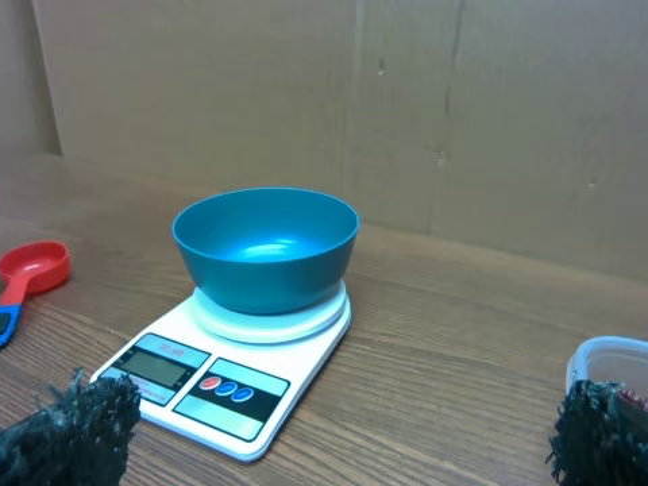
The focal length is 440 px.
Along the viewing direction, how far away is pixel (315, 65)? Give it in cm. It's roughly 63.3 cm from the lens.
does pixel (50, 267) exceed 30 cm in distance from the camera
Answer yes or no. Yes.
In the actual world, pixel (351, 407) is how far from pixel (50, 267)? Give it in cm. Approximately 34.9 cm.
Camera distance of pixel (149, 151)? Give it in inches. Close to 33.3 in.
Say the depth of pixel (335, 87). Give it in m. Its depth is about 0.631 m.
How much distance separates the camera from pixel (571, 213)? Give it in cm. Pixel (571, 213) sits about 54.2 cm away.
